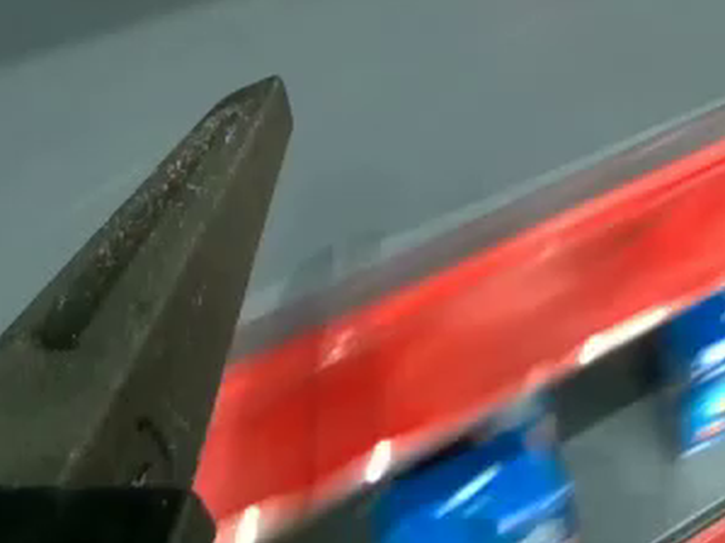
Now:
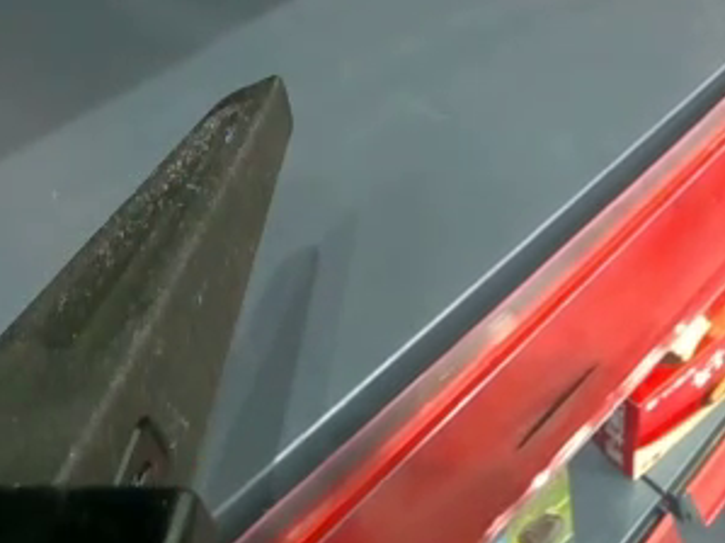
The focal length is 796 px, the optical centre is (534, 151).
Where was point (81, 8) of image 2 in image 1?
out of view
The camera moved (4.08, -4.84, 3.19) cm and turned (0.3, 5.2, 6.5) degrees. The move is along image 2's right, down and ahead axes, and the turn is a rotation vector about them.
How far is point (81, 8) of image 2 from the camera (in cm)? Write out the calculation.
Same point in image 1: out of view, so can't triangulate
Estimated depth ~ 26.0 cm
